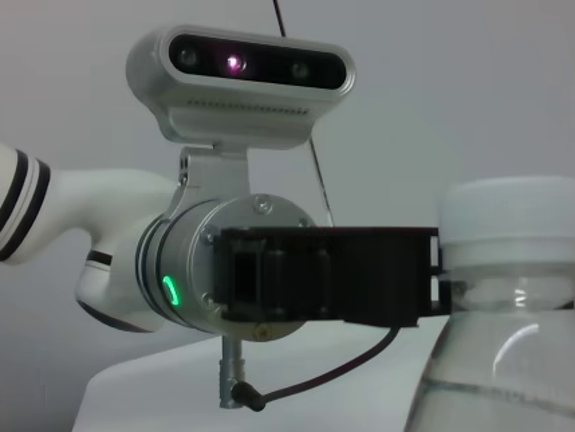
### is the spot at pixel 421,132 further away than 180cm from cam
No.

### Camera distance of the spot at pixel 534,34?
73.5cm.

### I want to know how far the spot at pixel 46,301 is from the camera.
75.1cm.

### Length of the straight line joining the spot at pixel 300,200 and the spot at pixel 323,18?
16.6cm.

